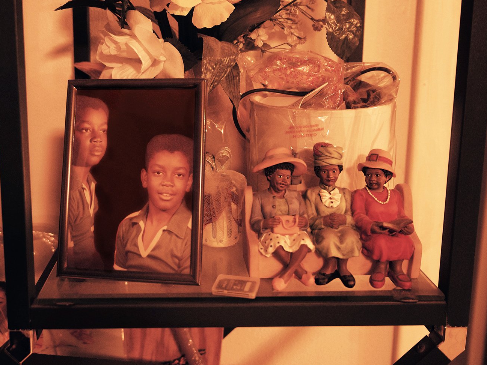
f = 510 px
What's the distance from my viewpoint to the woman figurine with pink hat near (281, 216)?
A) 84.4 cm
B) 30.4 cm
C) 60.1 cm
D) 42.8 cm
C

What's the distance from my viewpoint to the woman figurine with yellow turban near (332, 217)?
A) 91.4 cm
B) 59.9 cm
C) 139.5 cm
B

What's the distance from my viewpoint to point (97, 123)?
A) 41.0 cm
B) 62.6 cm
B

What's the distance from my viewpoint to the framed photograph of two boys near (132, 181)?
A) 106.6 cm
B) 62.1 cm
B

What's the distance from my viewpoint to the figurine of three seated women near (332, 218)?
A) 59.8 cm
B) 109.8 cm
A

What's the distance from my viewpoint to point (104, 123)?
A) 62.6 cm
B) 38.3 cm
A

